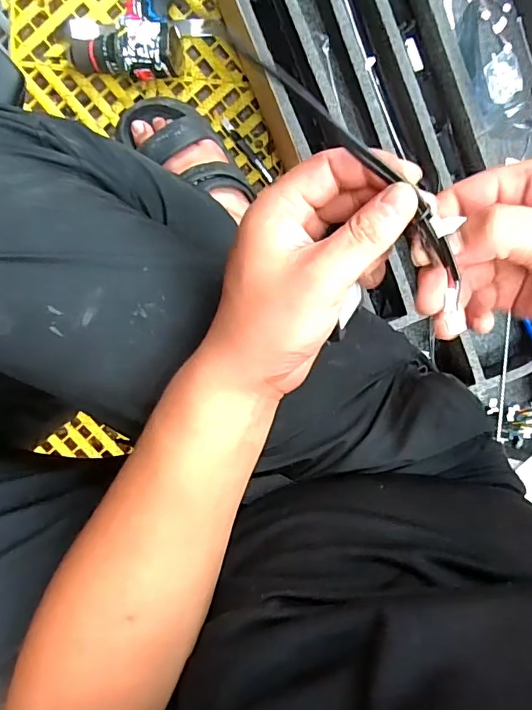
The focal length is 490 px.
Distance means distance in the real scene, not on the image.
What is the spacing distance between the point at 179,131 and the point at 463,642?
0.656m

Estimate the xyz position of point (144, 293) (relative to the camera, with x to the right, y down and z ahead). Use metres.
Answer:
(-0.069, -0.035, 0.278)

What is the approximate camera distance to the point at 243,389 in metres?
0.254

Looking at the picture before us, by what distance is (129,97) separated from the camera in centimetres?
71.5

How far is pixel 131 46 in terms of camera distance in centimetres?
63.7

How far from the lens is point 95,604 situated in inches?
9.88

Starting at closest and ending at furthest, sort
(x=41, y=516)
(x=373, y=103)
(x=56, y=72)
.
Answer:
1. (x=41, y=516)
2. (x=373, y=103)
3. (x=56, y=72)

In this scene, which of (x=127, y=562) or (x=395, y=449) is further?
(x=395, y=449)

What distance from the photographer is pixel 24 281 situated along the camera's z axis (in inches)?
10.14

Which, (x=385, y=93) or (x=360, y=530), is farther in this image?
(x=385, y=93)

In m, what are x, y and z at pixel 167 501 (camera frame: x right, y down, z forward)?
(-0.052, 0.077, 0.255)

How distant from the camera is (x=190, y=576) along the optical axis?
0.269 meters

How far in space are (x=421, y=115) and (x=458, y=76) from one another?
66 millimetres

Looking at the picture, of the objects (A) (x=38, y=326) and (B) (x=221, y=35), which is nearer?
(A) (x=38, y=326)

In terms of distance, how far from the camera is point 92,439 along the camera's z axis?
0.459m

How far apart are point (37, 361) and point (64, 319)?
0.035 meters

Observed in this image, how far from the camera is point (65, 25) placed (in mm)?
700

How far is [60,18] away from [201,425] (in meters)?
0.737

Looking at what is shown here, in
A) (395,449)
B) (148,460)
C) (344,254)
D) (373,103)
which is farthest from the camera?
(373,103)

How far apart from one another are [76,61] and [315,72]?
1.099 ft

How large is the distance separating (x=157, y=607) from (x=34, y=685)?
0.241 feet

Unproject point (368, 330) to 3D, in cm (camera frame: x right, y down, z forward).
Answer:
(7.4, -1.8, 35.2)

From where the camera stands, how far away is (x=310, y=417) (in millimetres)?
334
